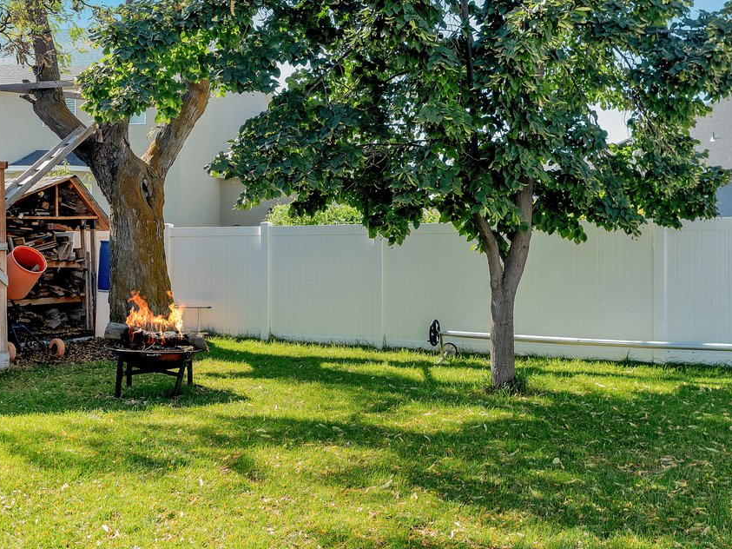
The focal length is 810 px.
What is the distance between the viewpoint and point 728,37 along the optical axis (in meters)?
7.20

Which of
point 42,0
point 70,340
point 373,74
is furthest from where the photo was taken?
point 70,340

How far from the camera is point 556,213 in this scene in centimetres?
857

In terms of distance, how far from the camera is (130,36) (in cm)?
804

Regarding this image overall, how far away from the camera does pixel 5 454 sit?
21.2 feet

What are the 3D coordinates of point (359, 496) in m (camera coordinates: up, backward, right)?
(-1.40, -5.36, -0.03)

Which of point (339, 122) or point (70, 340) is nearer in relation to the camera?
point (339, 122)

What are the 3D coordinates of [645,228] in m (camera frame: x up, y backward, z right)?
(0.60, -9.86, 3.50)

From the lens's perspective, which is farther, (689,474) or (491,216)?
(491,216)

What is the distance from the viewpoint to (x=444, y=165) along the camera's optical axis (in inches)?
291

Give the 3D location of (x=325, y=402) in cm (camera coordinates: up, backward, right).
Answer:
(-125, -827, -38)

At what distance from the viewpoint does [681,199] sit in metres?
8.87

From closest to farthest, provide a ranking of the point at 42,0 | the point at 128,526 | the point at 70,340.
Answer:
1. the point at 128,526
2. the point at 42,0
3. the point at 70,340

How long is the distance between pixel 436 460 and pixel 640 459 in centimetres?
150

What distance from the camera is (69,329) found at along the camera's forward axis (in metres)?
13.7

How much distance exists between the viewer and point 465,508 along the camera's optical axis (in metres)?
5.09

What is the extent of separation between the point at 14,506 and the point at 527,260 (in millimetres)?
6974

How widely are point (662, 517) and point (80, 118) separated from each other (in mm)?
11112

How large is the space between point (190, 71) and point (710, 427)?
596cm

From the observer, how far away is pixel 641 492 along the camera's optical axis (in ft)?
17.4

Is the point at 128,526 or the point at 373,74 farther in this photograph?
the point at 373,74

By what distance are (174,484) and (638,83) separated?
538cm

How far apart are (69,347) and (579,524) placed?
32.0 feet
